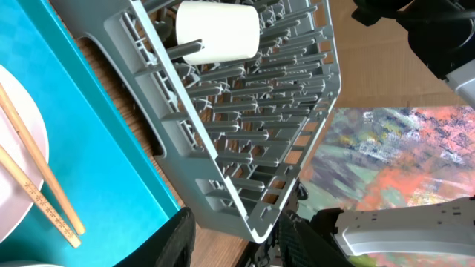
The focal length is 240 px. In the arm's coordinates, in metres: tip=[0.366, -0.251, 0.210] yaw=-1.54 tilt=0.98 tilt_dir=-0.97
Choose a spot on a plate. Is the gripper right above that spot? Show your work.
Plate: pixel (15, 200)
Spot straight below the gripper: (60, 168)
Gap right in the image ≈ -0.034 m
Gap up in the image ≈ -0.021 m
Image right, in the arm's axes = (cos(yaw), sin(yaw)) = (cos(-1.54), sin(-1.54)) = (0.031, -1.000)
Image up, in the arm's axes = (-sin(yaw), cos(yaw)) = (1.000, 0.031)
Move = gap right * image right + gap up * image up = -0.034 * (0.031, -1.000) + (-0.021) * (1.000, 0.031) = (-0.022, 0.033) m
Target = tip + move = (0.366, -0.251) + (-0.022, 0.033) = (0.344, -0.218) m
Length of the move = sqrt((-0.022)^2 + 0.033^2) = 0.040 m
Lined up (within 0.02 m)? 0.040 >= 0.02, so no
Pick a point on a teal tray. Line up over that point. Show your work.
Teal tray: pixel (124, 203)
Spot straight below the gripper: (60, 168)
Gap right in the image ≈ 0.065 m
Gap up in the image ≈ -0.047 m
Image right, in the arm's axes = (cos(yaw), sin(yaw)) = (cos(-1.54), sin(-1.54)) = (0.031, -1.000)
Image up, in the arm's axes = (-sin(yaw), cos(yaw)) = (1.000, 0.031)
Move = gap right * image right + gap up * image up = 0.065 * (0.031, -1.000) + (-0.047) * (1.000, 0.031) = (-0.045, -0.066) m
Target = tip + move = (0.366, -0.251) + (-0.045, -0.066) = (0.321, -0.317) m
Length of the move = sqrt((-0.045)^2 + (-0.066)^2) = 0.080 m
Lined up before the move (within 0.02 m)? 0.080 >= 0.02, so no
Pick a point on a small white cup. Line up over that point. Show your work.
Small white cup: pixel (220, 23)
Spot straight below the gripper: (60, 168)
Gap right in the image ≈ 0.118 m
Gap up in the image ≈ 0.156 m
Image right, in the arm's axes = (cos(yaw), sin(yaw)) = (cos(-1.54), sin(-1.54)) = (0.031, -1.000)
Image up, in the arm's axes = (-sin(yaw), cos(yaw)) = (1.000, 0.031)
Move = gap right * image right + gap up * image up = 0.118 * (0.031, -1.000) + 0.156 * (1.000, 0.031) = (0.160, -0.113) m
Target = tip + move = (0.366, -0.251) + (0.160, -0.113) = (0.526, -0.364) m
Length of the move = sqrt(0.160^2 + (-0.113)^2) = 0.196 m
Lined up before the move (within 0.02 m)? 0.196 >= 0.02, so no
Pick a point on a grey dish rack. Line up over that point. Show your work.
Grey dish rack: pixel (230, 110)
Spot straight below the gripper: (60, 168)
Gap right in the image ≈ 0.206 m
Gap up in the image ≈ 0.072 m
Image right, in the arm's axes = (cos(yaw), sin(yaw)) = (cos(-1.54), sin(-1.54)) = (0.031, -1.000)
Image up, in the arm's axes = (-sin(yaw), cos(yaw)) = (1.000, 0.031)
Move = gap right * image right + gap up * image up = 0.206 * (0.031, -1.000) + 0.072 * (1.000, 0.031) = (0.078, -0.204) m
Target = tip + move = (0.366, -0.251) + (0.078, -0.204) = (0.444, -0.455) m
Length of the move = sqrt(0.078^2 + (-0.204)^2) = 0.218 m
Lined up before the move (within 0.02 m)? 0.218 >= 0.02, so no
